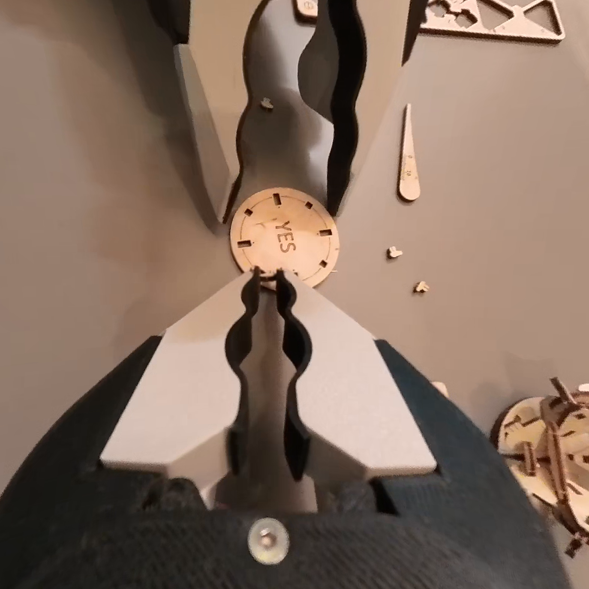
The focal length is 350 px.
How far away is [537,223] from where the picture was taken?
0.690 ft

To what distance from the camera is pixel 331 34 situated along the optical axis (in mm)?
149

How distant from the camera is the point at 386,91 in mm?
145

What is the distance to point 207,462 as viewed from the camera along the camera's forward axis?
2.59 inches

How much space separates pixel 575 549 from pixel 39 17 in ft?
1.082

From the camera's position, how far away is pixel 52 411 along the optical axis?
0.414 ft

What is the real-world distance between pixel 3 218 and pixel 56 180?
0.027 meters

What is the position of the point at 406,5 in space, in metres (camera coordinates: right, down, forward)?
(0.039, -0.105, 0.133)

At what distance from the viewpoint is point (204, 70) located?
0.370ft

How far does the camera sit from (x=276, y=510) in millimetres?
139

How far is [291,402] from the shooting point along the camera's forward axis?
0.249ft

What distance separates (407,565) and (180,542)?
32 mm

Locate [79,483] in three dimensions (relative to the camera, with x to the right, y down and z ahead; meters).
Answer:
(-0.038, 0.033, 0.057)

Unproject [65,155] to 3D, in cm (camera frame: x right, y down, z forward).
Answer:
(-10.6, -6.3, 15.0)

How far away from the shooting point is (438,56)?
8.78 inches
